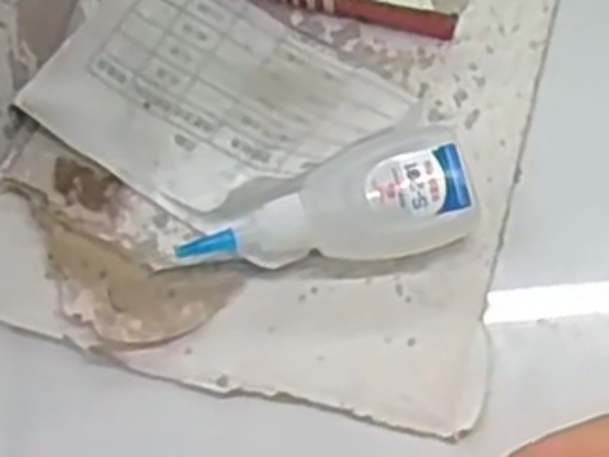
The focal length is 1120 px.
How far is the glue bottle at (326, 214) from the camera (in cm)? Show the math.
Edge pixels: (174, 255), (469, 174)
True span ≈ 9.2 cm
Span in pixels = sqrt((469 - 174)^2 + (255 - 174)^2) = 306 px
Depth = focal length * true span / span in pixels = 1120 * 9.2 / 306 = 33.7 cm
